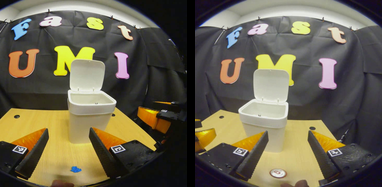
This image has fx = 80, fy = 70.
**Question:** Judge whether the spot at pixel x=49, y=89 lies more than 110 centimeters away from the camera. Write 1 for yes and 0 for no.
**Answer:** 0

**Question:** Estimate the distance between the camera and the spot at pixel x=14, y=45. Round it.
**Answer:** 35 centimeters

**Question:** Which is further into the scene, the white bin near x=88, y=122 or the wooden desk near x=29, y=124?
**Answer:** the wooden desk

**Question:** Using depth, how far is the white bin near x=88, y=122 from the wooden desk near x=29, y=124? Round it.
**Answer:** 39 centimeters

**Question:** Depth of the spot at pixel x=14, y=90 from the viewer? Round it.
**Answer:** 45 centimeters

